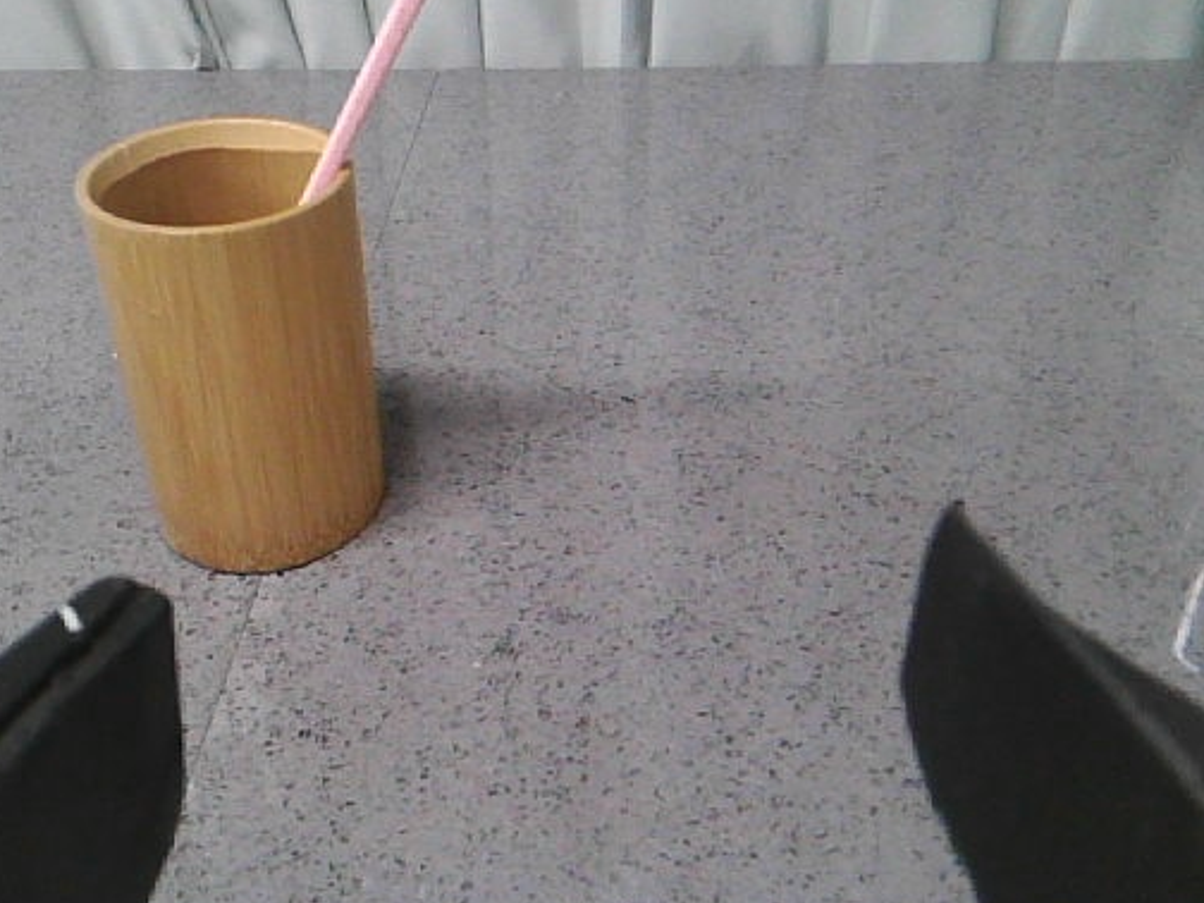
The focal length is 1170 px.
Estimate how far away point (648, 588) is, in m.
0.384
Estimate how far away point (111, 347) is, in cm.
51.5
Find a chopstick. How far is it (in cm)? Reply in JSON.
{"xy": [388, 46], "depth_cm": 33.5}
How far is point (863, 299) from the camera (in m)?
0.526
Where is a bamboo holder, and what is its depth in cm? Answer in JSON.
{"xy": [237, 347], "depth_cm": 34.6}
